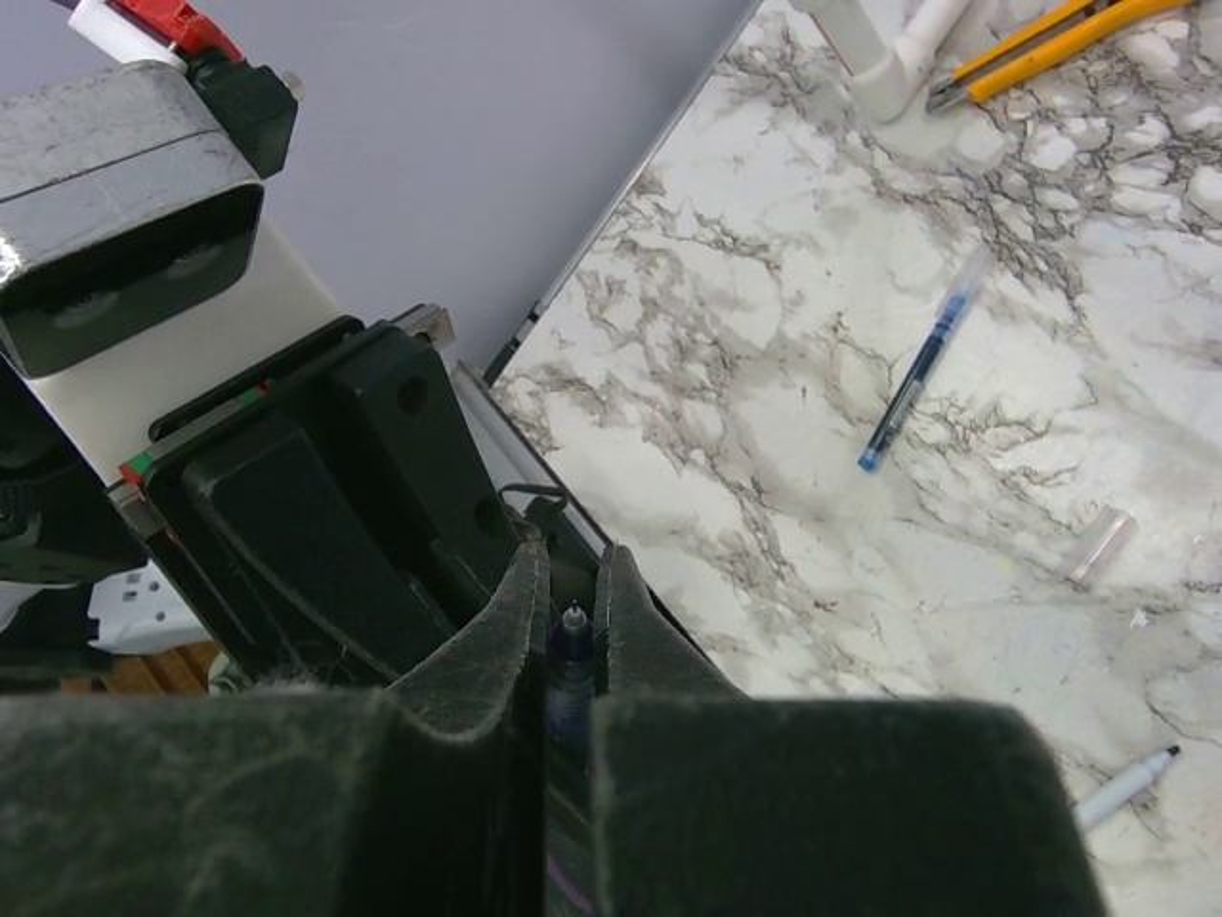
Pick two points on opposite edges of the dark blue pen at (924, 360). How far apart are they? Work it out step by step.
True size ≈ 14.5 cm
Edge pixels: (865, 469), (986, 248)
Size in the image = sqrt((986 - 865)^2 + (469 - 248)^2) = 252 px
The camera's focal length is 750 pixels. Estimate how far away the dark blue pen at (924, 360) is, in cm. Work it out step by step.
Depth = focal length * true size / size in the image = 750 * 14.5 / 252 = 43.2 cm
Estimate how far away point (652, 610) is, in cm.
10.5
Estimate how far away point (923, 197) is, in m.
0.467
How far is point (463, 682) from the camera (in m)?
0.080
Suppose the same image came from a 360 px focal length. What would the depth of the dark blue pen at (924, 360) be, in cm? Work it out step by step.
Depth = focal length * true size / size in the image = 360 * 14.5 / 252 = 20.7 cm
